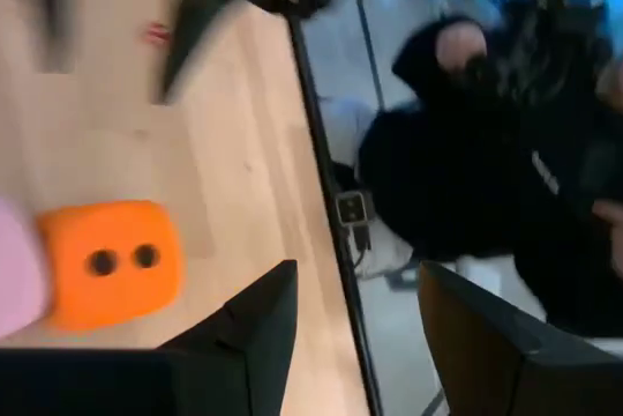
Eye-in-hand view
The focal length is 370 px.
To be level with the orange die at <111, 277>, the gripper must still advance 0.122 m.
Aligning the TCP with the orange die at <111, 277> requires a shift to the left.
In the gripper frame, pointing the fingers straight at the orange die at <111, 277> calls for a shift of 0.151 m left and 0.071 m down.
